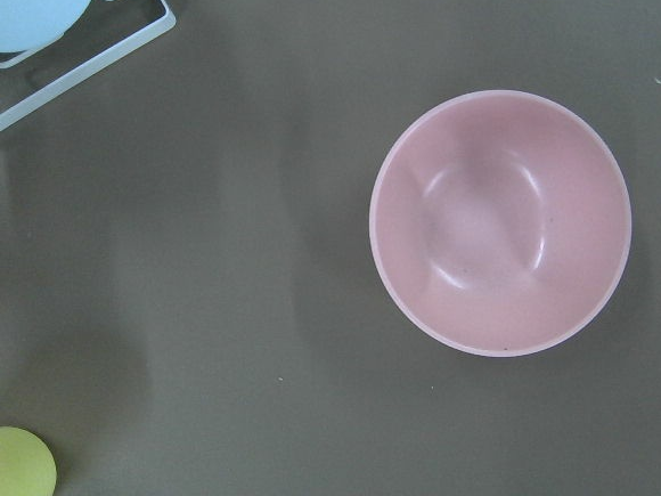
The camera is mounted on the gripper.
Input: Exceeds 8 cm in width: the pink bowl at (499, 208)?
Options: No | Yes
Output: Yes
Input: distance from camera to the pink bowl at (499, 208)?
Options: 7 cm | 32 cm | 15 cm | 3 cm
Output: 32 cm
